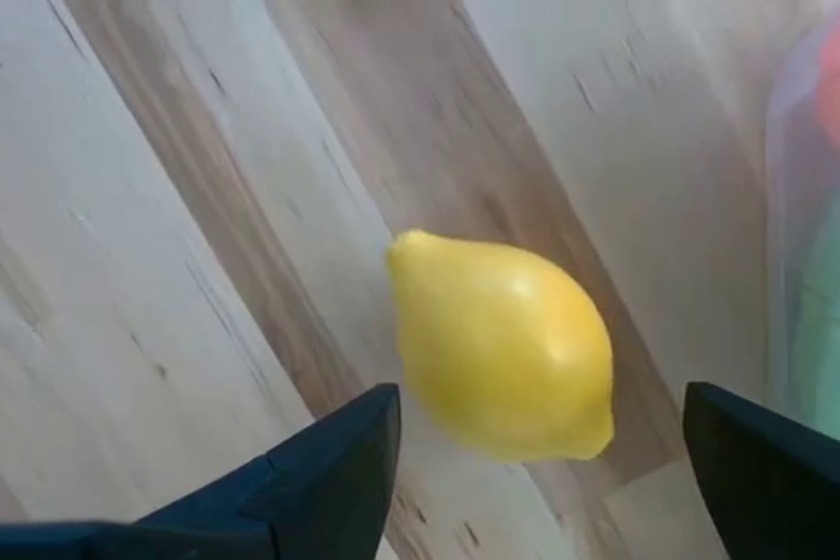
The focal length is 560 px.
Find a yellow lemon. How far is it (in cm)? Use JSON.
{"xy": [504, 344], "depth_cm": 10.9}
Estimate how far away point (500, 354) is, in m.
0.110
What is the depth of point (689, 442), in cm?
10.4
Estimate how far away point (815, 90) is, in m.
0.135
